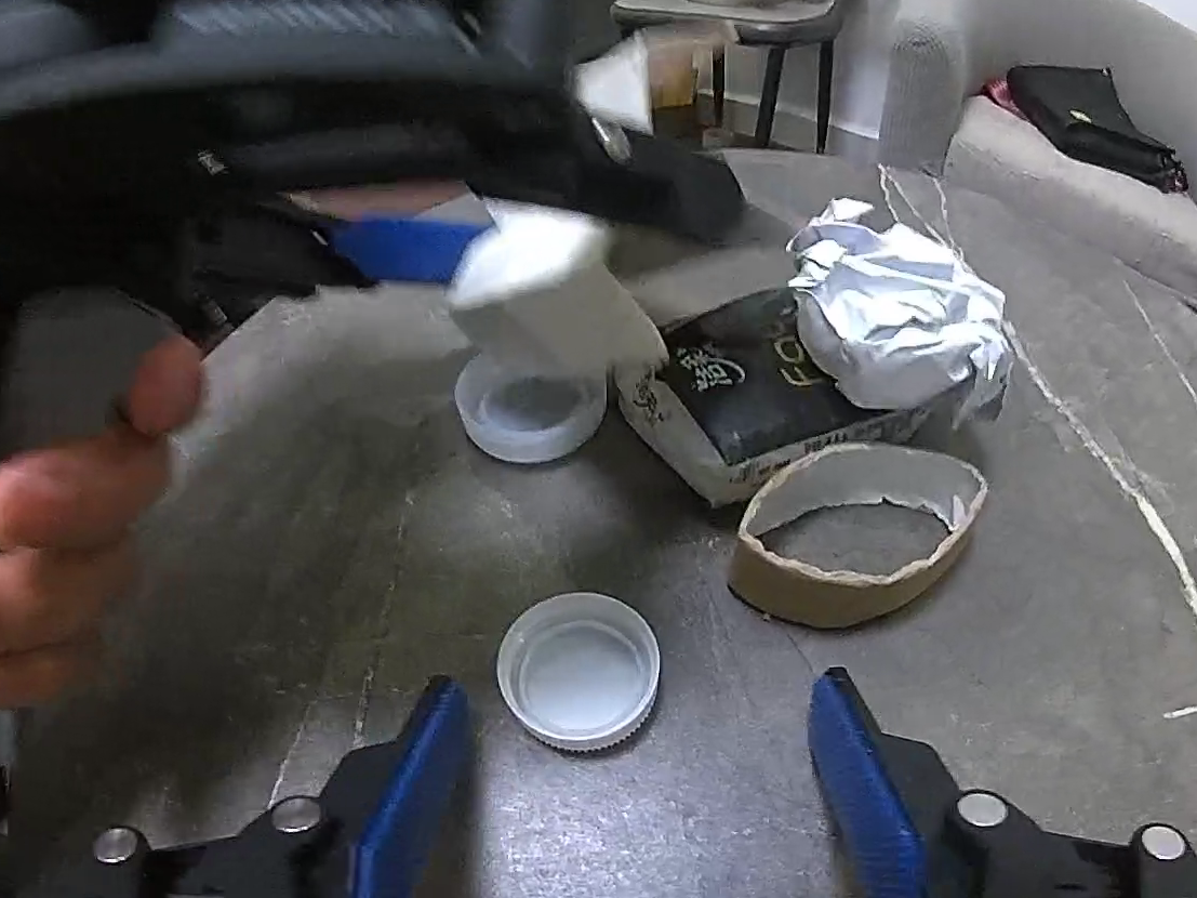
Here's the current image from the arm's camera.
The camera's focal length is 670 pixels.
how wide is the white bottle cap at [580, 668], more than 0.73 inches?
Answer: Yep.
Distance from the grey armchair at [1076, 188] to the crumpled foil wad at [899, 317]?
Answer: 35 inches.
Distance from the white bottle cap at [580, 668] to the black packet at [781, 395]?
Answer: 3 inches.
In terms of distance to the camera, which is greater: the grey armchair at [1076, 188] or the white bottle cap at [580, 668]?
Answer: The grey armchair.
how far away is the crumpled foil wad at [899, 317] from the camera in this shot
Answer: 5 inches.
